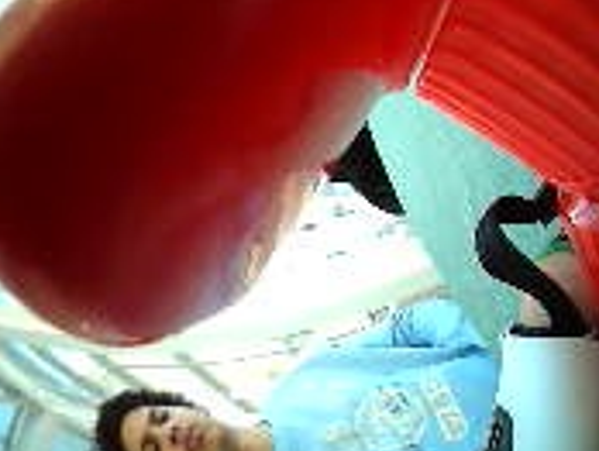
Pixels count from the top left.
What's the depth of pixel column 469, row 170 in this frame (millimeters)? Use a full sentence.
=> Relative to the camera, pixel column 469, row 170 sits at a depth of 243 mm.
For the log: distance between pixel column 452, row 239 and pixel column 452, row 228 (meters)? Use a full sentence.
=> In the real scene, pixel column 452, row 239 and pixel column 452, row 228 are separated by 0.015 m, point to point.
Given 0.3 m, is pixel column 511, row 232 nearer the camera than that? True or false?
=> True.
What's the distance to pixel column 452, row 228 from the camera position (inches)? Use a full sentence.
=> Relative to the camera, pixel column 452, row 228 sits at a depth of 12.1 in.
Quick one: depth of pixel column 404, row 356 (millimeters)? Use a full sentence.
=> Pixel column 404, row 356 has a depth from the camera of 475 mm.
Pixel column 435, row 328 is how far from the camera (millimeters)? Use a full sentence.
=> The depth of pixel column 435, row 328 is 461 mm.
